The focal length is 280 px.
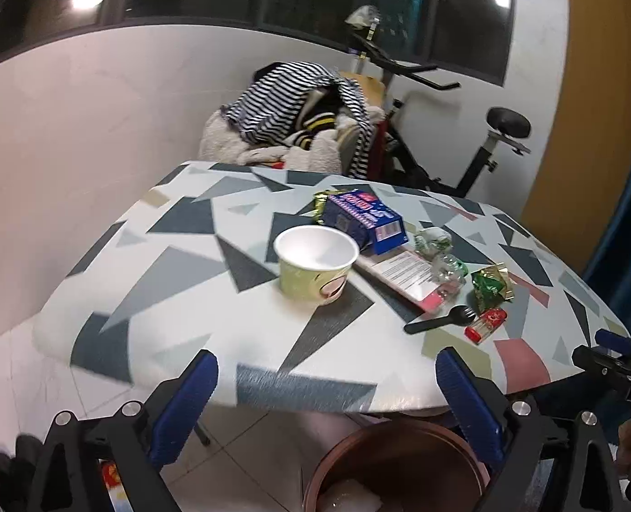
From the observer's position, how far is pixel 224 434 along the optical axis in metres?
0.567

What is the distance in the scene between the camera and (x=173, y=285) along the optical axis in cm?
28.6

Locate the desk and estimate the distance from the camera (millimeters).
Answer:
(181, 260), 327 millimeters

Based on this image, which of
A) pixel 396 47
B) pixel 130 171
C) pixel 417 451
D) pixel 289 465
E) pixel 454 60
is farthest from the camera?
pixel 396 47

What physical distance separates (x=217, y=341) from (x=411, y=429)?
29.6cm

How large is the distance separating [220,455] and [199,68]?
1294 mm

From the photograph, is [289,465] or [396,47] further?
[396,47]

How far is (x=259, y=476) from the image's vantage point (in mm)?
487

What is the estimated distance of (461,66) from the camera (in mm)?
1128

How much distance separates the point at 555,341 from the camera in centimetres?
27.0

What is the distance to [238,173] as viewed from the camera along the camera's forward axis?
0.622m

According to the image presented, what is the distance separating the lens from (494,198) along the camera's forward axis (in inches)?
47.42

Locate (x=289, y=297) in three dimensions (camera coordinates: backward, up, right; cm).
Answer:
(-29.8, -4.4, -2.8)

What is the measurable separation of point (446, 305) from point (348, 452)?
239mm

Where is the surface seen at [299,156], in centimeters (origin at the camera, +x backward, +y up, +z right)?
(-84.9, 31.4, -5.2)

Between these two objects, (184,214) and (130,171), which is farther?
(130,171)

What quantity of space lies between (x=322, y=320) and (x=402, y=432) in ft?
0.754

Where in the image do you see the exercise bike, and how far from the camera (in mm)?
(474, 172), 1021 mm

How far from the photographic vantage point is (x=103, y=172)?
2.562 ft
